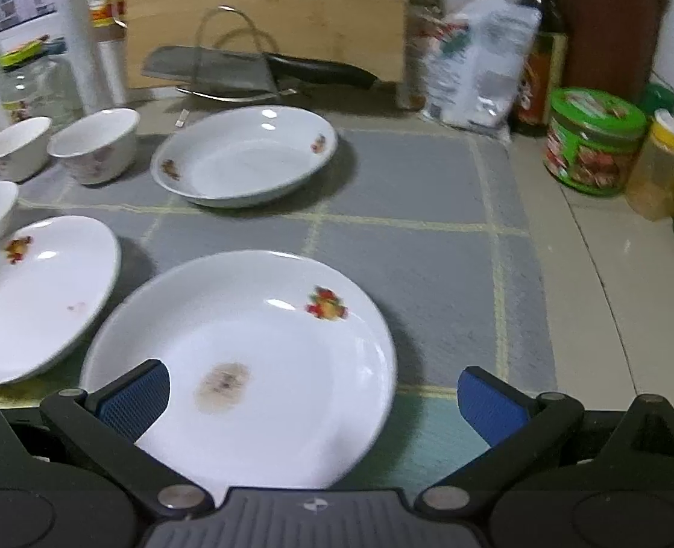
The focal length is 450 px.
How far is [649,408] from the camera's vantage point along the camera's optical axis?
0.078m

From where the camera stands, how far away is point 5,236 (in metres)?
0.334

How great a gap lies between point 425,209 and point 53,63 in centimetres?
59.4

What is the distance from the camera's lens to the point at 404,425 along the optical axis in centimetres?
24.4

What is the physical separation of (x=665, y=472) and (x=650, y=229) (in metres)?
0.403

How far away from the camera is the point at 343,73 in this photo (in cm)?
45.5

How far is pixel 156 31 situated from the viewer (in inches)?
18.32

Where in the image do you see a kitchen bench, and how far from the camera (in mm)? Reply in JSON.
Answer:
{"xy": [632, 271], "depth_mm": 321}

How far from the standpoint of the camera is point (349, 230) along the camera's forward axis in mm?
365

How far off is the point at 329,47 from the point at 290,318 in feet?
1.089

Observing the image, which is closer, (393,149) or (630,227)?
(630,227)

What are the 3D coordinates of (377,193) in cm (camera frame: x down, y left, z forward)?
(-7.3, -3.7, 40.1)

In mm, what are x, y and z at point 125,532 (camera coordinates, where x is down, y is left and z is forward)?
(33, 26, 46)

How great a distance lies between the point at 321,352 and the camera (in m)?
0.274

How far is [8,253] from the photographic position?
1.089ft

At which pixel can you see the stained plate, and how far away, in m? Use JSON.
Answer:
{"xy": [247, 362], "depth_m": 0.271}

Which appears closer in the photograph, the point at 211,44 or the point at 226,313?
the point at 226,313

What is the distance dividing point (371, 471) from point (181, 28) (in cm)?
51.1

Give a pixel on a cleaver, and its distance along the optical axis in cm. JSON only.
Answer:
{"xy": [234, 69], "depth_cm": 47.5}

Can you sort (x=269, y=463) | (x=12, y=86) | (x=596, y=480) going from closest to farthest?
(x=596, y=480)
(x=269, y=463)
(x=12, y=86)

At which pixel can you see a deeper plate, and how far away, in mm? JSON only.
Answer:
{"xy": [247, 157], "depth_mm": 450}
